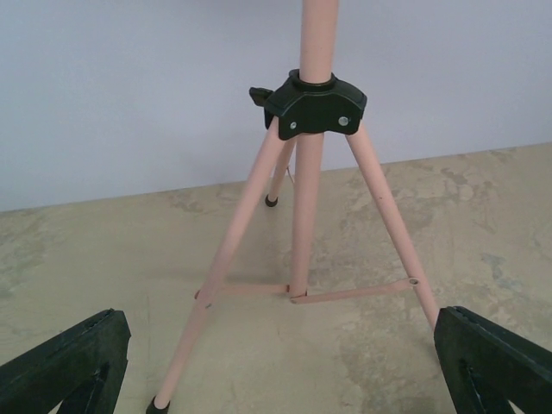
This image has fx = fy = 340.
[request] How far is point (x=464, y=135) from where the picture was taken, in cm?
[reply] It's roughly 60.0 cm from the lens.
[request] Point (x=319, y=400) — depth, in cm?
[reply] Point (x=319, y=400) sits about 33.7 cm away.
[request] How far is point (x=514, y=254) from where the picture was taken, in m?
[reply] About 0.464 m from the camera.
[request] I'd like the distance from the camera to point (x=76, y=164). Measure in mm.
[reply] Around 488 mm.
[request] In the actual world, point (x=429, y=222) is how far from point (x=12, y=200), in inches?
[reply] I'd say 25.0 in.
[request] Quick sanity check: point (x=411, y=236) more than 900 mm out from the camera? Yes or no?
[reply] no
